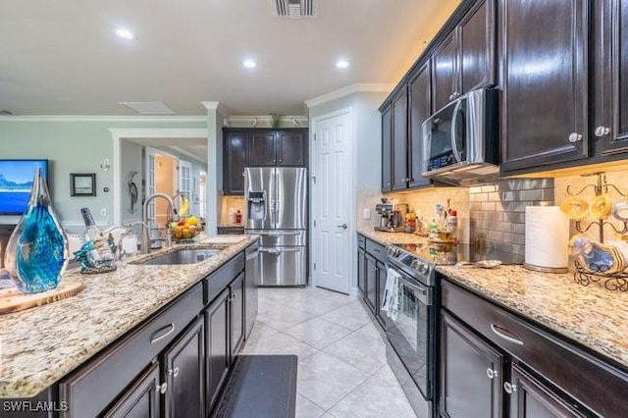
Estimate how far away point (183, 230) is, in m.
2.548
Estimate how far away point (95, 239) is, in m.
1.442
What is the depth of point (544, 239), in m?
1.391
